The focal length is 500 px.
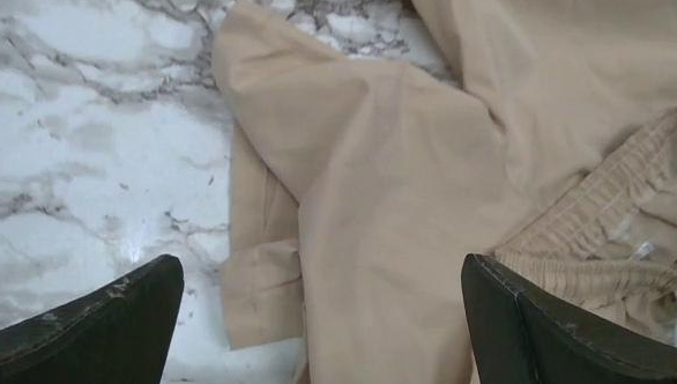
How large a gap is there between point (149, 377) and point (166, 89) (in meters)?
0.267

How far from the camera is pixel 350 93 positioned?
1.031ft

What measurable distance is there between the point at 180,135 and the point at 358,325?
175 millimetres

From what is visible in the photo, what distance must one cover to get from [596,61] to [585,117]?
0.058m

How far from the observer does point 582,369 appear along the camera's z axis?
0.075 meters

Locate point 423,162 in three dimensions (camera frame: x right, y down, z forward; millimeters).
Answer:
(61, -21, 358)

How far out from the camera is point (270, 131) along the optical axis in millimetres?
331

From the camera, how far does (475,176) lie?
14.70 inches

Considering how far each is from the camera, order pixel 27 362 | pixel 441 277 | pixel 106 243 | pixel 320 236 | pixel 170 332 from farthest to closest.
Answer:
pixel 441 277 → pixel 106 243 → pixel 320 236 → pixel 170 332 → pixel 27 362

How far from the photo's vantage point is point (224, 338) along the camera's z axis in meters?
0.323

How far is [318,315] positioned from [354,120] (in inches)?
4.65

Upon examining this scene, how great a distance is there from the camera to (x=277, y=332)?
316 millimetres

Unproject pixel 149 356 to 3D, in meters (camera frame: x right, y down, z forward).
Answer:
(-0.046, 0.040, 0.122)

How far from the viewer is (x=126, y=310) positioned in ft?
0.356

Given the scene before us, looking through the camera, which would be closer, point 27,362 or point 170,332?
point 27,362

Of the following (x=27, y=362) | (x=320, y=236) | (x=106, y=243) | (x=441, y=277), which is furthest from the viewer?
(x=441, y=277)

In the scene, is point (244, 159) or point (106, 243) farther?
point (244, 159)

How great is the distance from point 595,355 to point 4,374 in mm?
86

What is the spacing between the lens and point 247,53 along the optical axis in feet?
1.060

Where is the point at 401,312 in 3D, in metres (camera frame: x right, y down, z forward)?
(0.042, 0.080, 0.329)

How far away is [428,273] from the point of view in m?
0.342

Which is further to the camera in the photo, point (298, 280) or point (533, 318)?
point (298, 280)

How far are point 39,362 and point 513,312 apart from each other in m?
0.087
